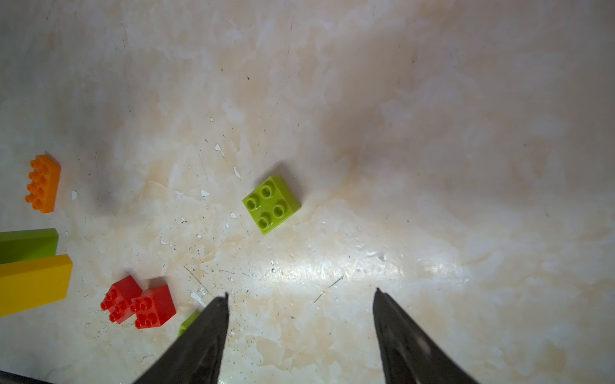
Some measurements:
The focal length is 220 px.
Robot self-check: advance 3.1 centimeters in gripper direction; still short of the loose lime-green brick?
yes
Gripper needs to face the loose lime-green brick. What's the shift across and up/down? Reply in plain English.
Just 2.3 centimeters left and 0.3 centimeters up.
